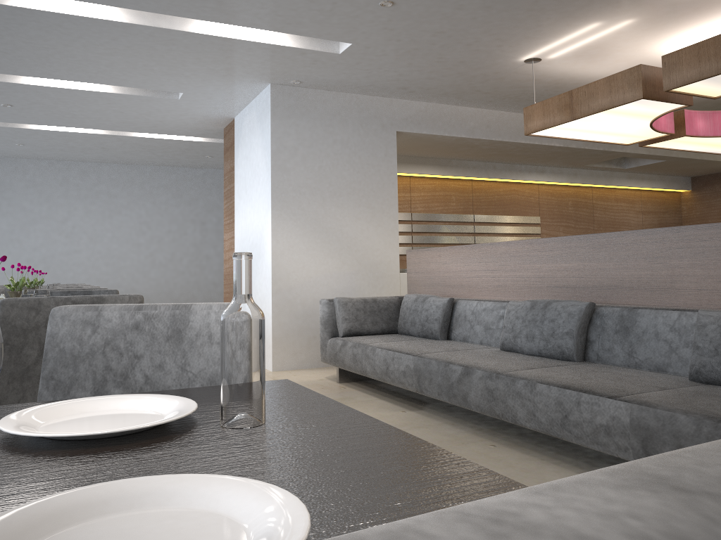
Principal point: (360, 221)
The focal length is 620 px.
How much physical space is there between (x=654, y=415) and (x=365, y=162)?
4.02m

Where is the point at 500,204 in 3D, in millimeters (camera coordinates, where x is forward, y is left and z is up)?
(8053, -1817, 218)

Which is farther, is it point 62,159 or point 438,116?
point 62,159

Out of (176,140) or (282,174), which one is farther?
(176,140)

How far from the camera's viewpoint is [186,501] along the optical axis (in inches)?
18.1

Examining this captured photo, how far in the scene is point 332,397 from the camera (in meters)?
4.10

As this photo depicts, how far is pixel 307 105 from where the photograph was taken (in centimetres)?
562

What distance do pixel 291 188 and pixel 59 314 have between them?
14.5 ft

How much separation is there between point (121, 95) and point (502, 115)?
149 inches

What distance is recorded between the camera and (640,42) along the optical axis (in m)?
4.66

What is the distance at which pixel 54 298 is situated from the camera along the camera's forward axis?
5.62 feet

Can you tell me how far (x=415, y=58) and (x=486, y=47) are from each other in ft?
1.82

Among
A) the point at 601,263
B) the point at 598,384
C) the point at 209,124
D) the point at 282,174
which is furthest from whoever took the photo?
the point at 209,124

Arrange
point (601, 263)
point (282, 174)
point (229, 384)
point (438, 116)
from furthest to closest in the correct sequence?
1. point (438, 116)
2. point (282, 174)
3. point (601, 263)
4. point (229, 384)

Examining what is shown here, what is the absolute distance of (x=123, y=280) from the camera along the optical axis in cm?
906

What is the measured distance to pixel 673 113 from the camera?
5.07m

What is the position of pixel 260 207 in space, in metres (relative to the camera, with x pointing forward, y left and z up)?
(5.69, 0.92, 0.12)

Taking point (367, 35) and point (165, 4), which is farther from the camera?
point (367, 35)

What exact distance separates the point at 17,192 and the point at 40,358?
26.0ft

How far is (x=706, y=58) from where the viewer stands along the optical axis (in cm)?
358

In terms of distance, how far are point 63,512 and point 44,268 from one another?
9.22 m

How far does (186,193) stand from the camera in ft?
31.4

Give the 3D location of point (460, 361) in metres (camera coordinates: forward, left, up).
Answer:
(3.27, -0.52, -0.74)
